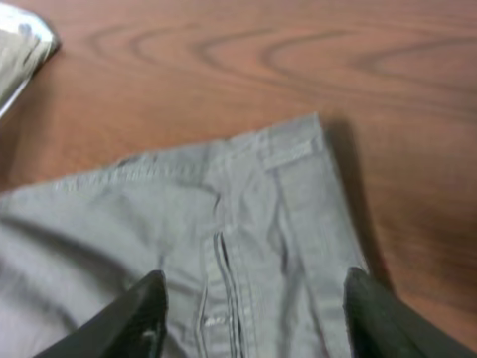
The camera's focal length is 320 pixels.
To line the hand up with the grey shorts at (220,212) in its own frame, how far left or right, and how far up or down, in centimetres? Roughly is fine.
3 cm left, 6 cm down.
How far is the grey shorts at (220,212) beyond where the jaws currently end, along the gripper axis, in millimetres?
156 mm.
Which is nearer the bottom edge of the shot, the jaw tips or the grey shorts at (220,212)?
The jaw tips.
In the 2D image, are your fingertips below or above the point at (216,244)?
Below.
